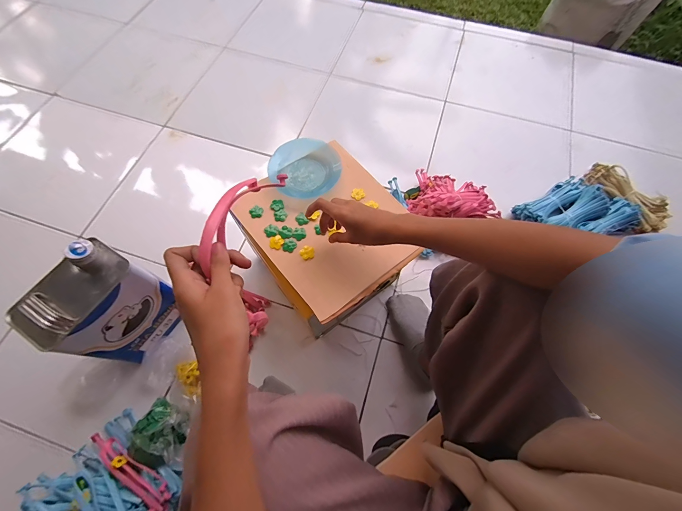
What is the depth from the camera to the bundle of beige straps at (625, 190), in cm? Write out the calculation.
Edge pixels: (595, 163), (661, 230)
Actual size across the line of sight ≈ 25.1 cm
Size in pixels = √((661 - 595)² + (230 - 163)²) = 94 px
Focal length ≈ 300 px
Depth = focal length × actual size / size in pixels = 300 × 25.1 / 94 = 80.1 cm
